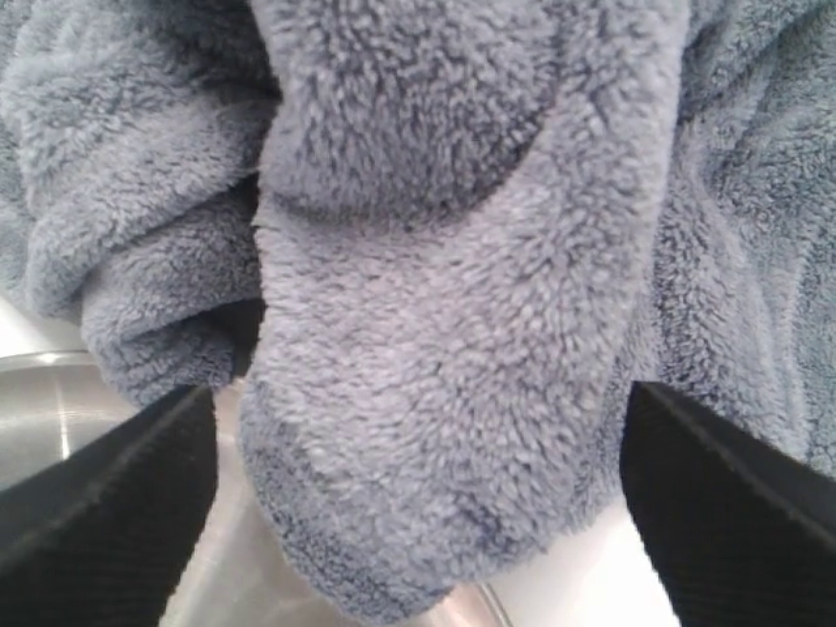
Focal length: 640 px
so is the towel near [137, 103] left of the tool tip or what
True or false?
True

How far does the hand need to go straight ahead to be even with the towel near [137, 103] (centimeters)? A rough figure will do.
4 cm

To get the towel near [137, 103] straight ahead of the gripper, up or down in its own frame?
Up

